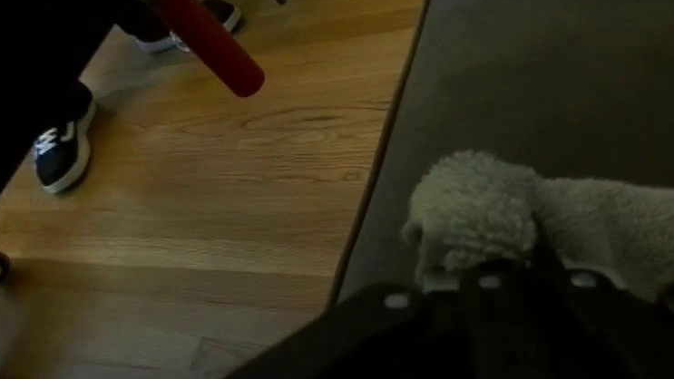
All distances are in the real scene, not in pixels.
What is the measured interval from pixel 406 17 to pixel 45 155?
3.135 ft

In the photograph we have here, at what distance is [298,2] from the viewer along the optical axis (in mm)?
1533

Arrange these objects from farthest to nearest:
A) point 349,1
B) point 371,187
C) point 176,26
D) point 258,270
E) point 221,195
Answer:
1. point 349,1
2. point 221,195
3. point 258,270
4. point 371,187
5. point 176,26

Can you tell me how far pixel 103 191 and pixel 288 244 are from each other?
1.887 ft

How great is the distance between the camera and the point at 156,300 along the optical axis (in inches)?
47.59

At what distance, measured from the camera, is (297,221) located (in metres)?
1.140

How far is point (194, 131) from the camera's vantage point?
1.446 meters

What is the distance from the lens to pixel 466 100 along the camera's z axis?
405mm

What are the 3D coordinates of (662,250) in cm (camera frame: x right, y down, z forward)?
(7.7, 1.4, 15.2)

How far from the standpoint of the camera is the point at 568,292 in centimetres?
12.2

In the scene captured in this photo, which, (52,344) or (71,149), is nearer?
(52,344)

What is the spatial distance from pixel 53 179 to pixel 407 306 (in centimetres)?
163.3

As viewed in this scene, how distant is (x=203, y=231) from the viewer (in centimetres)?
124.6

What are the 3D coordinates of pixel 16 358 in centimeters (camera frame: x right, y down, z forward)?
(-60.7, 32.2, 132.3)

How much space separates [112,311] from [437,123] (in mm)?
1006

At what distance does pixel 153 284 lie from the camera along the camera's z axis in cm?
123.7

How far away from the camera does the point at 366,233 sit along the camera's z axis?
38.6cm

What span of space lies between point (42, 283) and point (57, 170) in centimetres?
31.3

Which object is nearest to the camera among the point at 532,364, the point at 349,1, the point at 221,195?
the point at 532,364

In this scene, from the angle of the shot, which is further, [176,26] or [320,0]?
[320,0]

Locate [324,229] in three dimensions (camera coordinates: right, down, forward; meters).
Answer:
(-0.020, 0.066, 1.101)

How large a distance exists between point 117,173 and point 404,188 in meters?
1.236

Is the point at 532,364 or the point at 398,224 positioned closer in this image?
the point at 532,364
